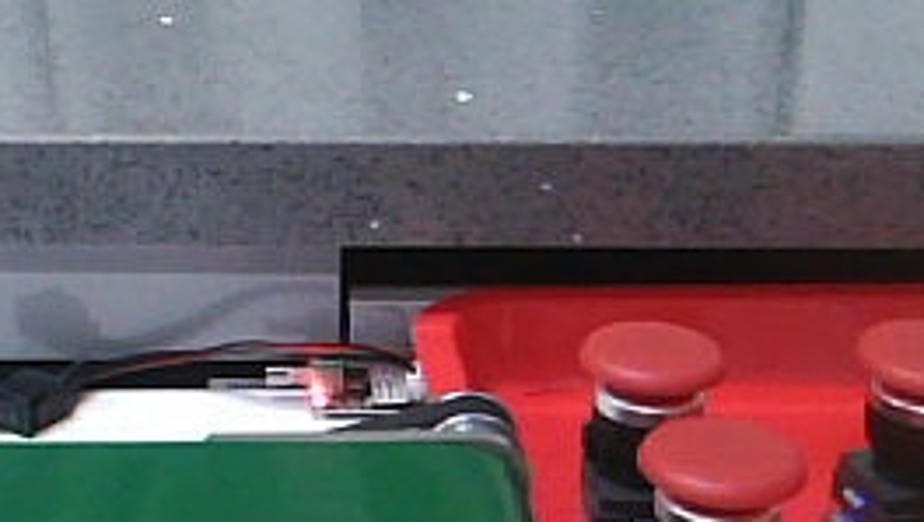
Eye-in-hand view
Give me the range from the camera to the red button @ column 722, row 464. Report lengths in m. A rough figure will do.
Somewhere near 0.40 m.
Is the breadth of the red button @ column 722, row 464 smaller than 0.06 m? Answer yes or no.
yes
